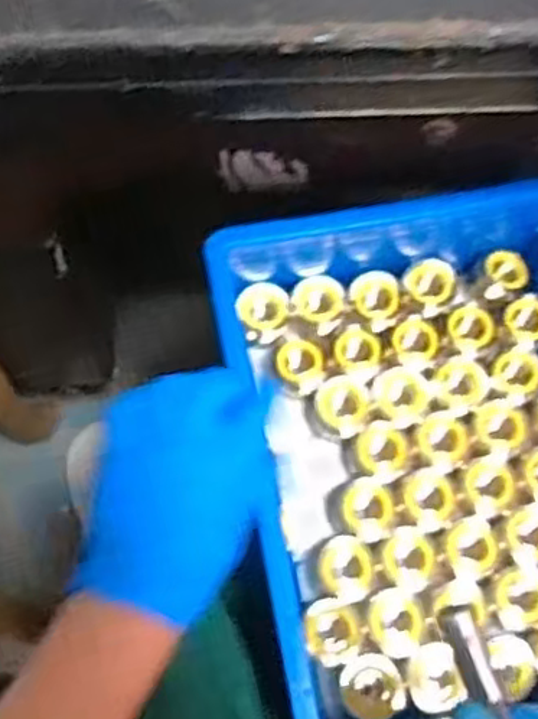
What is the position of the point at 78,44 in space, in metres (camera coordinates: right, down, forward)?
(-0.086, -0.141, 0.379)

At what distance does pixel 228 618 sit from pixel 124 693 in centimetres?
17.0

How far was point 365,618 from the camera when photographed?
53.1 cm

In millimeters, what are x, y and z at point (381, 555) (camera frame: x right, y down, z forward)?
(74, 131, 548)

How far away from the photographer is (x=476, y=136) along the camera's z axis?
59.4 cm

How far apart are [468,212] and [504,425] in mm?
166

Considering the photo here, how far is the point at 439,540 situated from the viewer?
56.0 cm

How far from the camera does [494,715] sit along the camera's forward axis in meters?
0.339

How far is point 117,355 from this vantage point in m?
0.933

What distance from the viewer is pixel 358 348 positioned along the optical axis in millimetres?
601

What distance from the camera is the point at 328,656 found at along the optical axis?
52.9 cm

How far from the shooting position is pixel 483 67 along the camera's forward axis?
397mm

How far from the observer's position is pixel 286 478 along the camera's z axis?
1.927ft

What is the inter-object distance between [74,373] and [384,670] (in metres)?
0.522

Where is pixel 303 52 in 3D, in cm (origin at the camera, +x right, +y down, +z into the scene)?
(1.5, -13.9, 39.0)
